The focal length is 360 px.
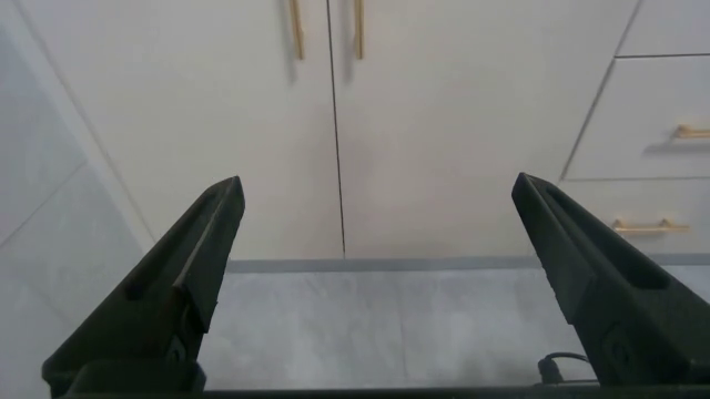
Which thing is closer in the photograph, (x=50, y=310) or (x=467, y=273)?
(x=50, y=310)

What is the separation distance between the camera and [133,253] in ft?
2.449

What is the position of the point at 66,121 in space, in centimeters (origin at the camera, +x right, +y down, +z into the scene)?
(-45.3, -13.1, 56.6)

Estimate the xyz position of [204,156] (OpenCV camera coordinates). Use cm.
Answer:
(-25.2, -8.1, 61.3)

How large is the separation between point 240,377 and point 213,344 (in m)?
0.102

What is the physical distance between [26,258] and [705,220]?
122.0 cm

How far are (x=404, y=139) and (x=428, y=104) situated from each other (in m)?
0.069

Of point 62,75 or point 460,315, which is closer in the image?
point 62,75

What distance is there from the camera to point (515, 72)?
1.709 feet

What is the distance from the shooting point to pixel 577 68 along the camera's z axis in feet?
1.699

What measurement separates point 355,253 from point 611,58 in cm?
55.4

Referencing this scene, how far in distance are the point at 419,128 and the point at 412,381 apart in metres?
0.491

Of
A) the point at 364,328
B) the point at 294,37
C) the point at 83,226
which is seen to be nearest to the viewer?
the point at 294,37

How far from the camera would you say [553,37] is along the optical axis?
1.601 feet

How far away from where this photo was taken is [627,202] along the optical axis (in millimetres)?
699

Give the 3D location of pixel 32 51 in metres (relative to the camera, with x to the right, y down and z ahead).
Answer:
(-0.444, -0.212, 0.497)

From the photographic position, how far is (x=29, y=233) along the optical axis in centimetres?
51.5

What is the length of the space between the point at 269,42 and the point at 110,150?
341 mm

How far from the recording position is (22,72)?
496 mm

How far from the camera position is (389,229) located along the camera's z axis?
73.9 cm

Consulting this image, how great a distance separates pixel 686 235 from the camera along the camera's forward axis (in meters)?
0.774

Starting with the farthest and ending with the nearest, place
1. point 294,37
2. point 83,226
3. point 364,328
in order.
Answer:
point 364,328 → point 83,226 → point 294,37

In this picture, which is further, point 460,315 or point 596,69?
point 460,315
